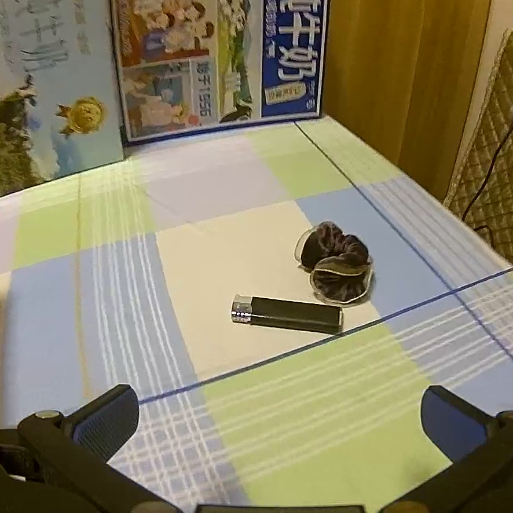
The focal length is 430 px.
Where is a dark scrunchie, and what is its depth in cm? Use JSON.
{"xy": [339, 260], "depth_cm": 32.5}
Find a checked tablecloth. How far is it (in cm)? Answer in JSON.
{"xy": [233, 188], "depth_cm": 45.3}
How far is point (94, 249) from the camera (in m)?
0.374
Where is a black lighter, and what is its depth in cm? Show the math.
Position in the image: (285, 315)
Endpoints: (231, 308), (343, 322)
Span in the image = sqrt((343 - 231)^2 + (322 - 308)^2) = 113 px
True span: about 8.3 cm
Distance from the camera = focal length * true span / span in the image = 430 * 8.3 / 113 = 31.6 cm
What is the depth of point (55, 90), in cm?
39.3
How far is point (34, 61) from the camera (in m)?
0.359
